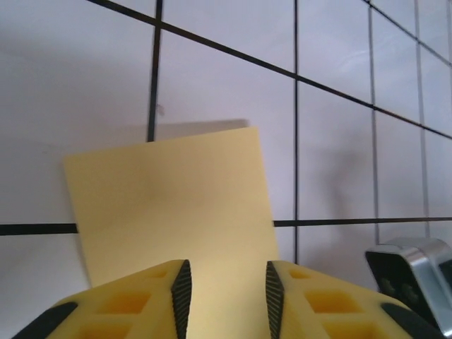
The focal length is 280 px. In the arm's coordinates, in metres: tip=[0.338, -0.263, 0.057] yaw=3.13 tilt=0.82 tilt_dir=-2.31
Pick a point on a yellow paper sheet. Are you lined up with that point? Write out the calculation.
Yellow paper sheet: at (184, 198)
Spot straight below the gripper: (168, 252)
Gap right in the image ≈ 0.008 m
Gap up in the image ≈ 0.026 m
Image right, in the arm's axes = (cos(yaw), sin(yaw)) = (cos(3.13), sin(3.13)) = (-1.000, 0.012)
Image up, in the arm's axes = (-sin(yaw), cos(yaw)) = (-0.012, -1.000)
Move = gap right × image right + gap up × image up = 0.008 × (-1.000, 0.012) + 0.026 × (-0.012, -1.000) = (-0.008, -0.026) m
Target = tip + move = (0.338, -0.263) + (-0.008, -0.026) = (0.330, -0.289) m
Length of the move = √((-0.008)² + (-0.026)²) = 0.027 m
Lined up (within 0.02 m)? 0.027 ≥ 0.02, so no
